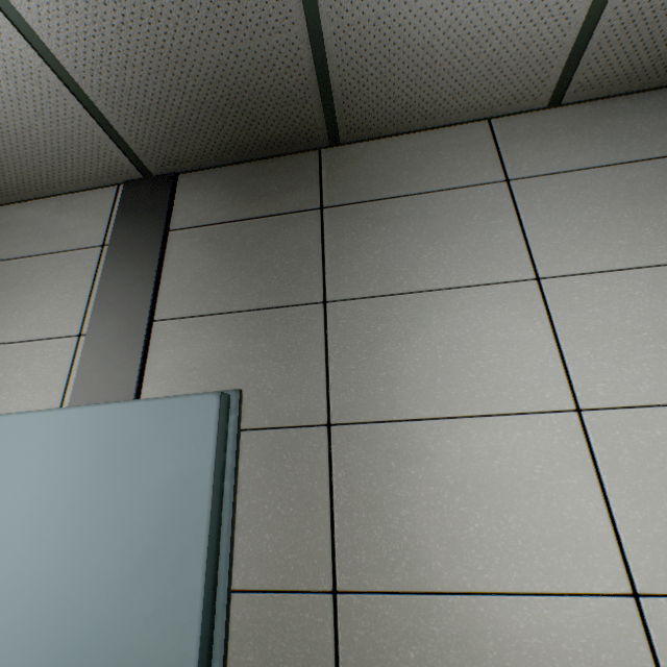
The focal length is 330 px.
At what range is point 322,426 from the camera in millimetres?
1184

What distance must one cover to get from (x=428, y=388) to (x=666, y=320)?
0.83 meters

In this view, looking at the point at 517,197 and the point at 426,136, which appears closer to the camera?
the point at 517,197

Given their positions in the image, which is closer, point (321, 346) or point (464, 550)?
point (464, 550)

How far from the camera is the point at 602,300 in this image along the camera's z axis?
118cm

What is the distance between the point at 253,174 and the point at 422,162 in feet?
2.73

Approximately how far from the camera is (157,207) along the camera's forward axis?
1678 mm

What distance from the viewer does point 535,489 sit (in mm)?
1014

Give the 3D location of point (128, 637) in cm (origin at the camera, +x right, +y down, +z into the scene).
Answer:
(-53, 79, 87)

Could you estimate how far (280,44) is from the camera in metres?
1.25

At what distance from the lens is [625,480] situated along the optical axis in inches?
38.8

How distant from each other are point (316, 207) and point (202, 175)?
0.69 meters

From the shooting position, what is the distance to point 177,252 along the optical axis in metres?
1.59

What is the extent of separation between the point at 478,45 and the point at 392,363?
4.14 ft

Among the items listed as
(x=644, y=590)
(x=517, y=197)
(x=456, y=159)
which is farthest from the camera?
(x=456, y=159)

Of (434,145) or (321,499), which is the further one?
(434,145)

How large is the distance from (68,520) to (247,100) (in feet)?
5.54

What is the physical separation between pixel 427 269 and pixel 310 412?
0.73 metres

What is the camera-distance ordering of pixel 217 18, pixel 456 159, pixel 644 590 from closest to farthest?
pixel 644 590 < pixel 217 18 < pixel 456 159

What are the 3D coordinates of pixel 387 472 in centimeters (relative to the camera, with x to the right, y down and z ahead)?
(18, 46, 110)

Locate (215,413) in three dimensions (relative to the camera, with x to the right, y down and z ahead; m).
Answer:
(-0.37, 0.25, 1.03)

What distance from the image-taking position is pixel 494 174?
4.78 feet

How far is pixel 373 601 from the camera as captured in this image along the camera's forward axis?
38.5 inches
